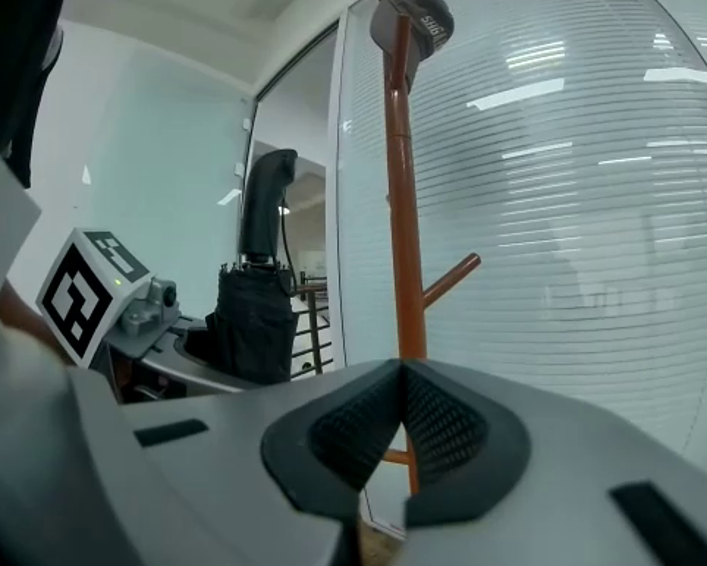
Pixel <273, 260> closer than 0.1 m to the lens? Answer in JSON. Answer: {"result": false}
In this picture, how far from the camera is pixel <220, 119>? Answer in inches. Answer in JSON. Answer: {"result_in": 46.2}
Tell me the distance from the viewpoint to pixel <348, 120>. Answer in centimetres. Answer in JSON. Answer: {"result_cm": 62.5}
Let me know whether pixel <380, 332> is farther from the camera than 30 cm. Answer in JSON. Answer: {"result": true}
